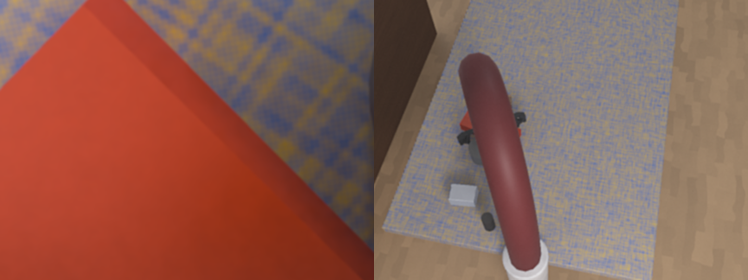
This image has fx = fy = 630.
Point (185, 103) nearer to the lens than point (350, 193)? Answer in JSON.
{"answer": true}
What is the direct line distance between point (328, 15) and point (287, 100), in centimetres? Answer in JSON.
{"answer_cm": 1.4}
How far away from the viewer does point (240, 162) sit, in centimetres? Answer in JSON.
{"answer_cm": 7.2}
